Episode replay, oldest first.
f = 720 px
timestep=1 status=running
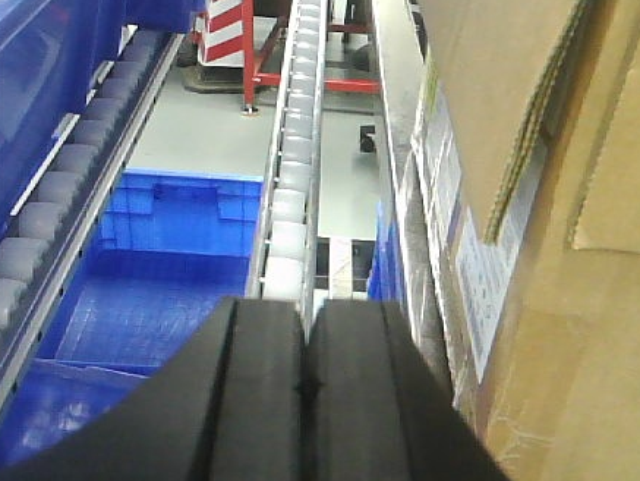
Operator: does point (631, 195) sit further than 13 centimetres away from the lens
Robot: Yes
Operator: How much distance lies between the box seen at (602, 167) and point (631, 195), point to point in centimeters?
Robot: 1.1 centimetres
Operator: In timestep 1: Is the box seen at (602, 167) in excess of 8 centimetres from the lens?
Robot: Yes
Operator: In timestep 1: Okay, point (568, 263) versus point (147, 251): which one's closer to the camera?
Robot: Point (568, 263)
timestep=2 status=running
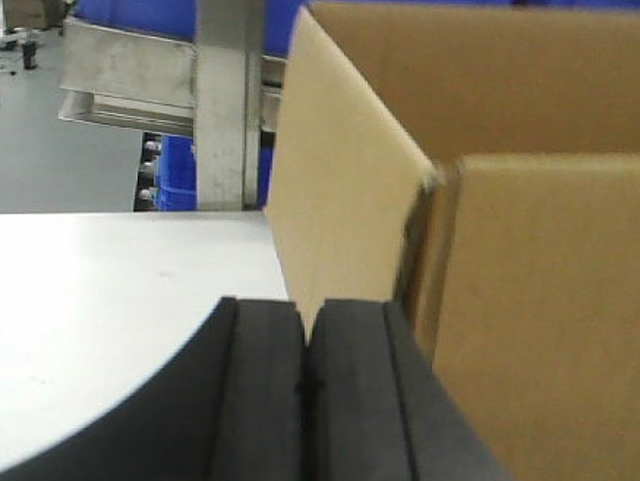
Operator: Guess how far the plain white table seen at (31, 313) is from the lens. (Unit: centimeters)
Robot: 56.4 centimetres
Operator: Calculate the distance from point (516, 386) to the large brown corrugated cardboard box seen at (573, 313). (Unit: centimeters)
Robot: 3.0 centimetres
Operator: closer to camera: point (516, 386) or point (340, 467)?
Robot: Point (340, 467)
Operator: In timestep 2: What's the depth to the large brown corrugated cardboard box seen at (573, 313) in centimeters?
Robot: 23.1 centimetres
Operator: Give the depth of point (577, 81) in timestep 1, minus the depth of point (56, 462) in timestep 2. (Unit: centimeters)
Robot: 12.5 centimetres
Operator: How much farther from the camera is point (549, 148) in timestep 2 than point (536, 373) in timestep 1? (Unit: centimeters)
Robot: 26.0 centimetres
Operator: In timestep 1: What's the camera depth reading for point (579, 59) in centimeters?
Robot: 19.3 centimetres
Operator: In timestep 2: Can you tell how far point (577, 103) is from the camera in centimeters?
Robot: 49.2 centimetres
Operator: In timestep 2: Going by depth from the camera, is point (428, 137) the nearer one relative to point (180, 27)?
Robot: Yes
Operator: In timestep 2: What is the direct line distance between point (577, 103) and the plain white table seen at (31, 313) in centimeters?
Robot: 43.3 centimetres
